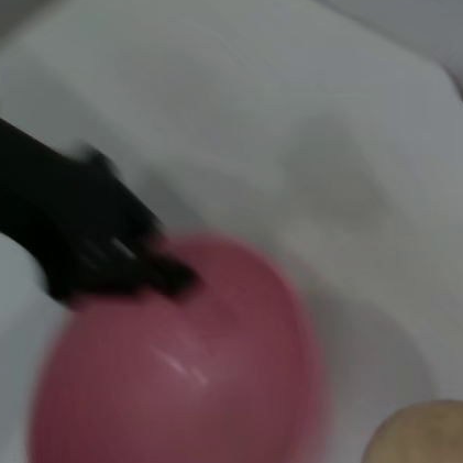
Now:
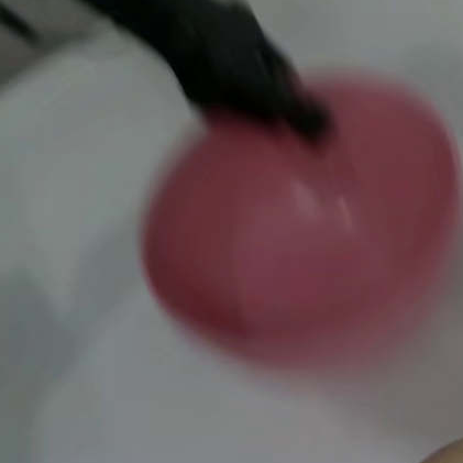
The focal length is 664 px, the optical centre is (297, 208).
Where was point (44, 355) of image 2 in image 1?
out of view
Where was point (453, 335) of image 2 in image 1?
[326, 441]
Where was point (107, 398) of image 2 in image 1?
out of view
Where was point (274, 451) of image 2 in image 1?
out of view
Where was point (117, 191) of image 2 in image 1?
out of view
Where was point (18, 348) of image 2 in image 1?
out of view
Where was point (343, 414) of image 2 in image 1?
out of view
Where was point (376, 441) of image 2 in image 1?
out of view
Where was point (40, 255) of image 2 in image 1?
out of view
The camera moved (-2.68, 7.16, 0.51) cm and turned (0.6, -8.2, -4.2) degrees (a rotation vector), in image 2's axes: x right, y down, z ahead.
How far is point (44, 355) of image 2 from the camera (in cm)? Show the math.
In image 1: out of view, so can't triangulate
Depth ~ 46.5 cm
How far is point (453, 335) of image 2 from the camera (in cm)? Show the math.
In image 1: (326, 441)
Lens distortion: small
Without the rotation = (326, 441) rotated by (-0.6, 8.2, 4.2) degrees = (405, 457)
Disparity in y = 457 - 335 = 122 px
Pixels from centre = 457 - 208 = 249 px
Depth = (focal length * move down - pixels from centre * move ahead) / disparity = (664 * 7.16 - 249 * 0.51) / 122 = (4754.24 - 126.99) / 122 = 4627.25 / 122 = 37.9 cm
